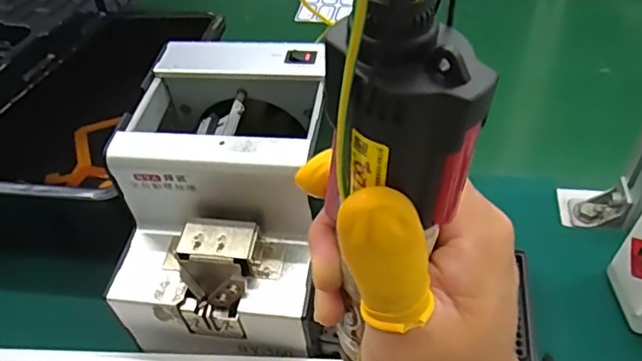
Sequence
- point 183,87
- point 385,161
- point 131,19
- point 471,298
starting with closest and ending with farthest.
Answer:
point 385,161, point 471,298, point 183,87, point 131,19

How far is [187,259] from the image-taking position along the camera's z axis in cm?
32.0

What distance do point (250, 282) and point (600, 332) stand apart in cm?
24.4

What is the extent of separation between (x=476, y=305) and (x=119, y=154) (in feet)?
0.739

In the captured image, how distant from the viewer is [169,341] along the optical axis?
0.347m

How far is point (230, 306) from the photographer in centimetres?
32.3

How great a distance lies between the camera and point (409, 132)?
13.6 cm

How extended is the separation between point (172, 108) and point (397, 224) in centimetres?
28.1

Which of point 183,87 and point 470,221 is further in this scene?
point 183,87

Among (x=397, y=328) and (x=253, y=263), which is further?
(x=253, y=263)

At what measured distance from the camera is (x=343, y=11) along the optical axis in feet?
2.332

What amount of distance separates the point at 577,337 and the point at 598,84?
1.704 feet

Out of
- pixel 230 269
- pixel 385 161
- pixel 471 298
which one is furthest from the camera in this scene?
pixel 230 269

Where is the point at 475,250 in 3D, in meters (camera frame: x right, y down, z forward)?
(0.052, 0.023, 0.184)

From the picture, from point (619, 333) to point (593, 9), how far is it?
511 mm

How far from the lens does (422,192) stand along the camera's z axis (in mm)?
154

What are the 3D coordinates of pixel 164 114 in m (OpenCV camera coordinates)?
(-0.109, -0.046, 0.376)

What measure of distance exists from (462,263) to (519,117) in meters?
0.736

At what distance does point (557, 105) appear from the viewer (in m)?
0.823

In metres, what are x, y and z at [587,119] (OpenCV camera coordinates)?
(0.396, -0.091, 0.813)

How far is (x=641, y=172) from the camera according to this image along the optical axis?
1.292ft

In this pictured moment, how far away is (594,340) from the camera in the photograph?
37.5 cm

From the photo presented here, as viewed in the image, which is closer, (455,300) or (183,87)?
(455,300)
